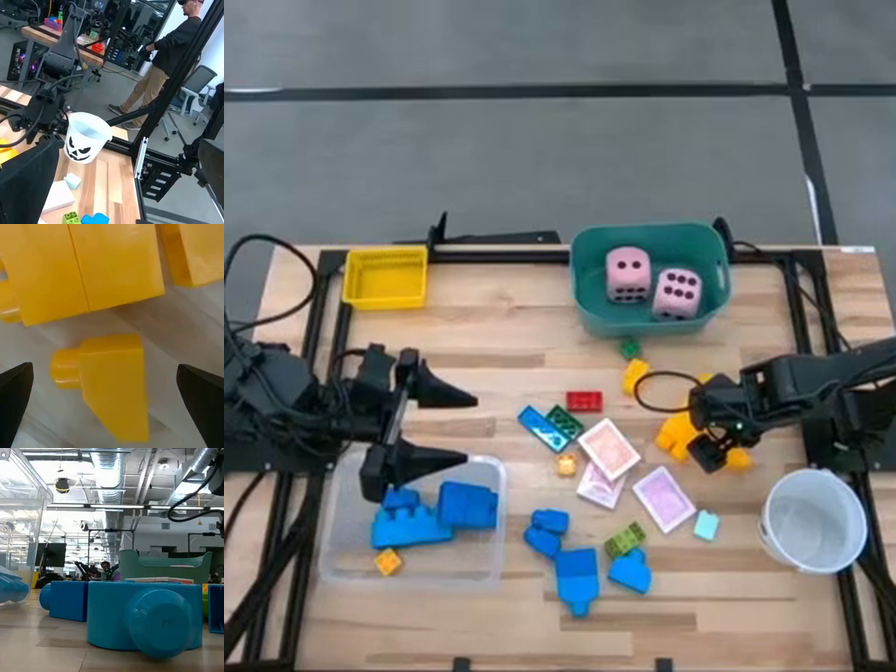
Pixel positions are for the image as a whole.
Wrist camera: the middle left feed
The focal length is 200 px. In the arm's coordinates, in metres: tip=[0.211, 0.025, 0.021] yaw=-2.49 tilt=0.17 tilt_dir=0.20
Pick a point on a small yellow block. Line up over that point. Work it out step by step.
Small yellow block: at (105, 379)
Going straight down, the gripper lands at: (107, 365)
Gap right in the picture ≈ -0.001 m
Gap up in the picture ≈ -0.008 m
Picture right, in the arm's axes = (cos(yaw), sin(yaw)) = (cos(-2.49), sin(-2.49)) = (-0.795, -0.606)
Picture up, in the arm's axes = (-sin(yaw), cos(yaw)) = (0.606, -0.795)
Move = gap right * picture right + gap up * picture up = -0.001 * (-0.795, -0.606) + (-0.008) * (0.606, -0.795) = (-0.004, 0.007) m
Target = tip + move = (0.211, 0.025) + (-0.004, 0.007) = (0.207, 0.032) m
Length of the move = sqrt((-0.004)^2 + 0.007^2) = 0.008 m
Lined up before moving (within 0.02 m)? 0.008 < 0.02, so yes
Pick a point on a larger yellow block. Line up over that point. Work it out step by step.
Larger yellow block: at (68, 270)
Going straight down, the gripper lands at: (107, 365)
Gap right in the picture ≈ -0.021 m
Gap up in the picture ≈ 0.053 m
Picture right, in the arm's axes = (cos(yaw), sin(yaw)) = (cos(-2.49), sin(-2.49)) = (-0.795, -0.606)
Picture up, in the arm's axes = (-sin(yaw), cos(yaw)) = (0.606, -0.795)
Move = gap right * picture right + gap up * picture up = -0.021 * (-0.795, -0.606) + 0.053 * (0.606, -0.795) = (0.049, -0.029) m
Target = tip + move = (0.211, 0.025) + (0.049, -0.029) = (0.260, -0.004) m
Length of the move = sqrt(0.049^2 + (-0.029)^2) = 0.057 m
Lined up before moving (within 0.02 m)? 0.057 >= 0.02, so no
